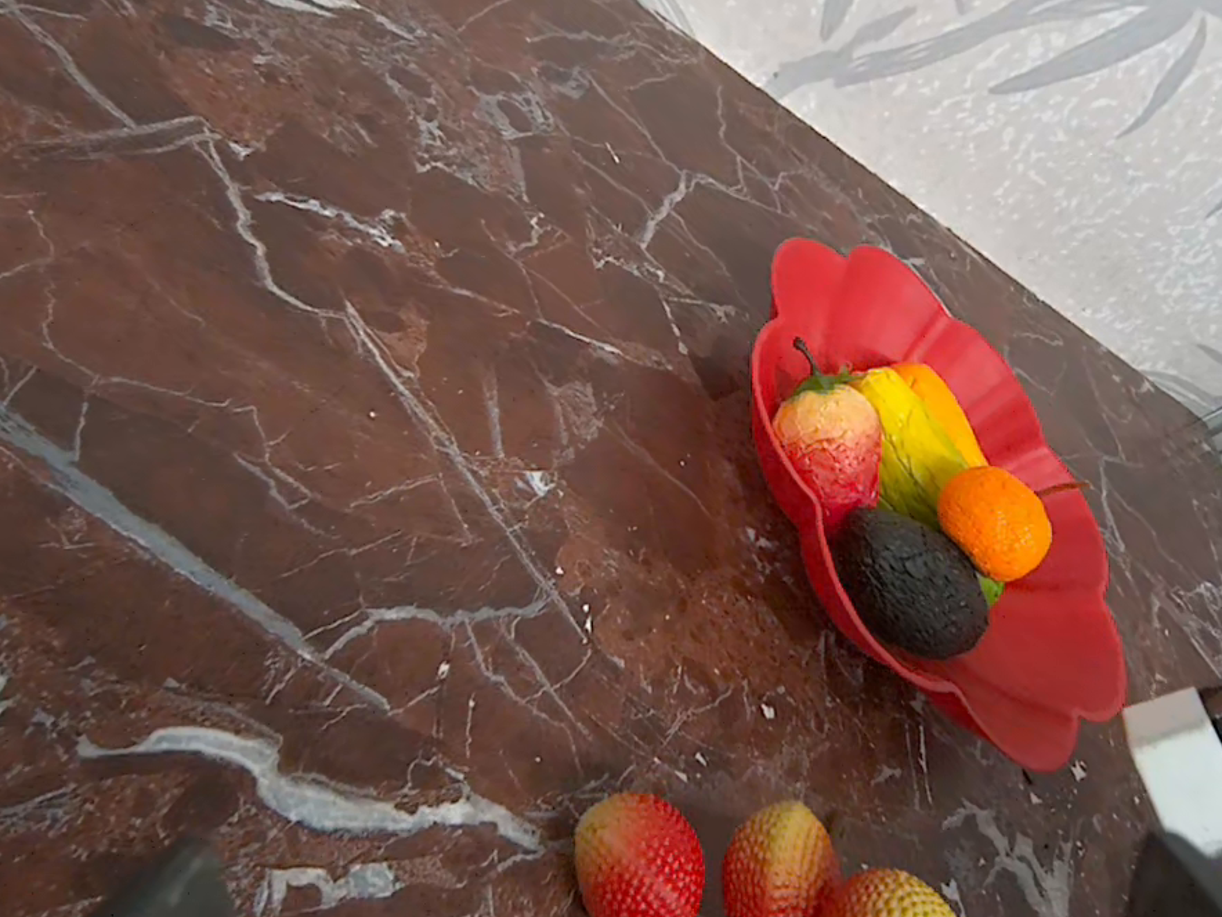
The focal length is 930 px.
the dark avocado @ (906,573) len = 8 cm.
the dark avocado @ (906,573) width across = 5 cm.
the dark avocado @ (906,573) depth from viewpoint = 39 cm.
the orange @ (989,509) depth from viewpoint = 45 cm.
